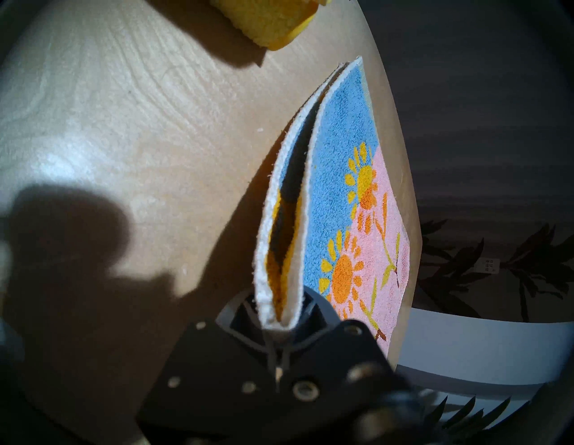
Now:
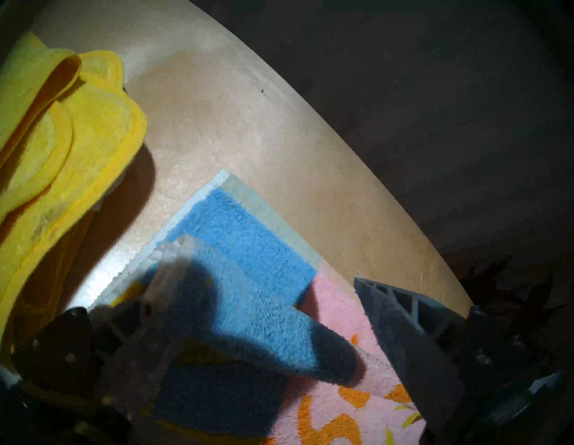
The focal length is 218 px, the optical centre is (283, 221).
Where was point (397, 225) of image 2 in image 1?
[397, 133]
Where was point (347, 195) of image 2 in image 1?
[380, 92]
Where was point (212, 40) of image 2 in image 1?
out of view
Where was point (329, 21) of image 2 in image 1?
out of view
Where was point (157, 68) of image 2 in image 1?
out of view
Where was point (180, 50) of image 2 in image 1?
out of view
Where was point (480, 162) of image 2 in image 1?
[446, 134]
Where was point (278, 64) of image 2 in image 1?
out of view
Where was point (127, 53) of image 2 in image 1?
out of view
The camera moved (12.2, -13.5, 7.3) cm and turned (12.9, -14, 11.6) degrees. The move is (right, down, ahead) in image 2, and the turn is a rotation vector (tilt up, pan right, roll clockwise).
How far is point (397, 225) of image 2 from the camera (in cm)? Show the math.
Same point in image 1: (397, 133)
Lens distortion: too large to triangulate
Depth by eye ≈ 28.9 cm
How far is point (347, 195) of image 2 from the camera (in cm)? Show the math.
Same point in image 1: (380, 92)
Lens distortion: too large to triangulate
Depth by eye ≈ 24.3 cm
